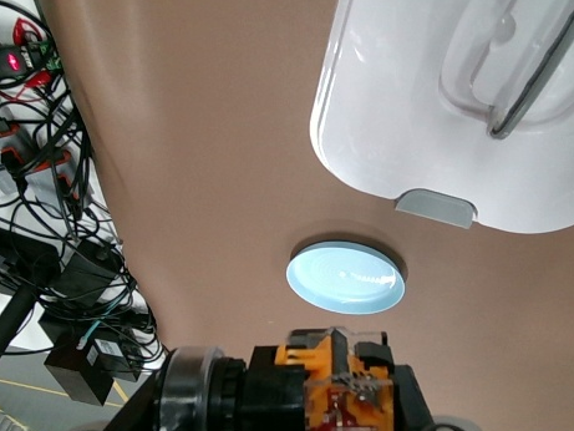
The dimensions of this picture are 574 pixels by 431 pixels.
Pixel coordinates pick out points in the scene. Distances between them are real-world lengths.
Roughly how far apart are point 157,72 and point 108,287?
51.6cm

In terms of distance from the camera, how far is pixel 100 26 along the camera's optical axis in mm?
509

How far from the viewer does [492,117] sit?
0.310 meters

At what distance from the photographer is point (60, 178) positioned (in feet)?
2.268

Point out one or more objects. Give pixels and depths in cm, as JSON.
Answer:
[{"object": "box", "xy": [473, 95], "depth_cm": 31.0}]

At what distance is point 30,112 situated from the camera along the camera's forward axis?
0.645 m

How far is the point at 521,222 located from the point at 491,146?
87 mm

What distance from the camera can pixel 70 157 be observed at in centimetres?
67.8

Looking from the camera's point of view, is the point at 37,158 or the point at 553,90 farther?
the point at 37,158

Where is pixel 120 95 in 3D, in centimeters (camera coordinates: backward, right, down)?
(-57.7, -19.7, -14.2)

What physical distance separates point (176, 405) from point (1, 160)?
67.6cm

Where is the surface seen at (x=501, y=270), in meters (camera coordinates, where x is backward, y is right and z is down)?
(-0.678, 0.309, 0.080)

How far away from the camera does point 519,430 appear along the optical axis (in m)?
1.089

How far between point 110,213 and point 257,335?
39.5 centimetres

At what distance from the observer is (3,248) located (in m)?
0.934

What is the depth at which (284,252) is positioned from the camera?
29.65 inches

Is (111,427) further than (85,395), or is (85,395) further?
(85,395)

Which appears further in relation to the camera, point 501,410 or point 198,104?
point 501,410
